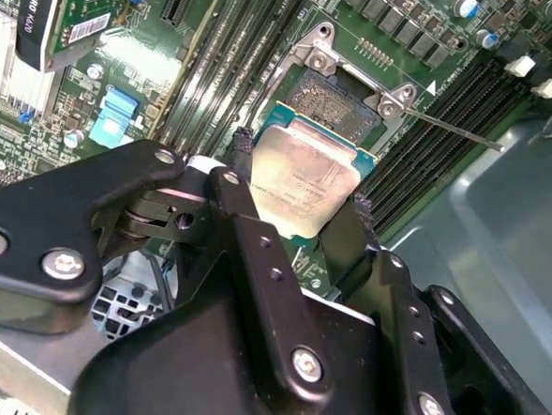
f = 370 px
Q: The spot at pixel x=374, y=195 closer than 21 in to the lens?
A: Yes.
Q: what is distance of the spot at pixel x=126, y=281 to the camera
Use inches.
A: Its depth is about 12.3 in.
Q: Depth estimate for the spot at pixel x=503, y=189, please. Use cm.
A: Close to 20.4 cm.
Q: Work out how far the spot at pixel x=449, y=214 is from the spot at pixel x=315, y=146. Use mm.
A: roughly 130 mm
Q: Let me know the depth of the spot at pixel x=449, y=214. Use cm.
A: That's 22.7 cm.
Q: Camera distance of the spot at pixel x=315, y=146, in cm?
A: I'd estimate 13.7 cm.
